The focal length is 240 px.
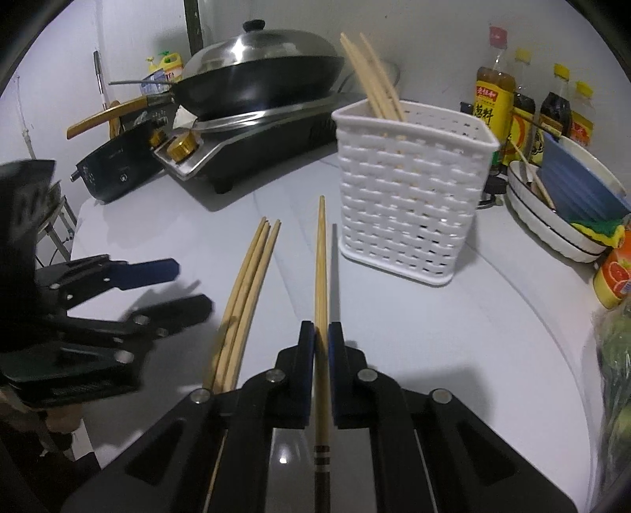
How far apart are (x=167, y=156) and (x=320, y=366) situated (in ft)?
1.22

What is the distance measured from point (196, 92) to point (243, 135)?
5.27 inches

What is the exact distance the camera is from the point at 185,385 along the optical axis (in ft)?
0.44

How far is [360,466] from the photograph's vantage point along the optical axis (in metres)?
0.10

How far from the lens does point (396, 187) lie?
13.7cm

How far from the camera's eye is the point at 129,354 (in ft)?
0.24

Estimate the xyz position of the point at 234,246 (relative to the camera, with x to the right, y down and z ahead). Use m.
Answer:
(-0.082, -0.017, 0.227)

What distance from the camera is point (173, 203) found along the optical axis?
314 mm

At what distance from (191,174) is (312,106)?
0.20 meters

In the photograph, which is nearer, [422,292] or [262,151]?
[422,292]

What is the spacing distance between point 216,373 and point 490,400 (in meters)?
0.18

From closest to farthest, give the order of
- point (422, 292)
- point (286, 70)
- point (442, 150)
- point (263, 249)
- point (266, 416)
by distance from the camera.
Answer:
1. point (266, 416)
2. point (442, 150)
3. point (422, 292)
4. point (263, 249)
5. point (286, 70)

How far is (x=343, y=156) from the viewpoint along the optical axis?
5.60 inches

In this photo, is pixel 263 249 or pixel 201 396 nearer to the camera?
pixel 201 396

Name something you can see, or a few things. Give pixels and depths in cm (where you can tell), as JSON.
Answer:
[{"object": "gas stove", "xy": [252, 146], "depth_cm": 27.3}, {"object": "lidded black wok", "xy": [260, 75], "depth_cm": 24.2}, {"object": "white lattice utensil basket", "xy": [410, 190], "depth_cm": 13.3}, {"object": "single chopstick", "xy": [320, 276]}]

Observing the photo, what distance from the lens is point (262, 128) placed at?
256mm

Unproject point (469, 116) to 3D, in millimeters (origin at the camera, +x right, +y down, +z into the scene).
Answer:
(126, -123, 145)

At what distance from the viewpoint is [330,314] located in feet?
0.55
